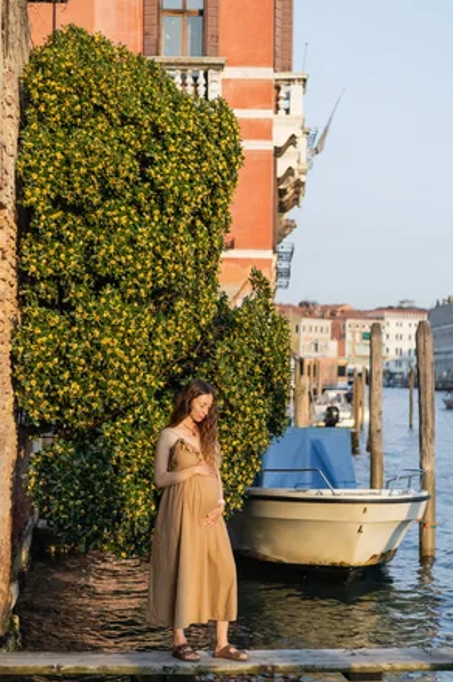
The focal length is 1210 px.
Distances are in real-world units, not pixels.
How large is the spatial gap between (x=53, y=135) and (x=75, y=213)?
590 mm

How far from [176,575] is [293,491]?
6.71 m

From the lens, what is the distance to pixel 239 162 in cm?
1017

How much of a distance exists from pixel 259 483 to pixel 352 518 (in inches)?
48.7

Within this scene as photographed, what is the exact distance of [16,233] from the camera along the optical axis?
8.66 m

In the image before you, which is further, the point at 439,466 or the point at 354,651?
the point at 439,466

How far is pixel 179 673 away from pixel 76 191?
384cm

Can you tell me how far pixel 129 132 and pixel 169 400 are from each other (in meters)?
2.13

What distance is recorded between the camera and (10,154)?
26.6 feet

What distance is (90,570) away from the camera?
12.8 m

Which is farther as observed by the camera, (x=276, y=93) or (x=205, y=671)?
(x=276, y=93)

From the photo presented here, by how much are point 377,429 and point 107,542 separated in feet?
33.8

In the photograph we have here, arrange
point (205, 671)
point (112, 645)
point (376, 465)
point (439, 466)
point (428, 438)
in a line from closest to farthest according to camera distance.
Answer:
point (205, 671), point (112, 645), point (428, 438), point (376, 465), point (439, 466)

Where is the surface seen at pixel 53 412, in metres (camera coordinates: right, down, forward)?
(-1.27, 0.52, 8.89)

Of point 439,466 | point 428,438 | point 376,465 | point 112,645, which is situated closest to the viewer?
point 112,645

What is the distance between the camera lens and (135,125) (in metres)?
9.45

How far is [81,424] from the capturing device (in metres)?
9.12

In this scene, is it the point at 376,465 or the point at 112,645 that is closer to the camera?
the point at 112,645

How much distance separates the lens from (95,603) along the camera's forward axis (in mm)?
11130

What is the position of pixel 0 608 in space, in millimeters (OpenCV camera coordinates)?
(-1428, 1688, 7692)

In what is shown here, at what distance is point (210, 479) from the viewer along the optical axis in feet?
20.9

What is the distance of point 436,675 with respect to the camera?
9.32 meters

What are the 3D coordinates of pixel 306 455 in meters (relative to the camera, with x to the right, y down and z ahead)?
(0.91, 1.30, 13.73)
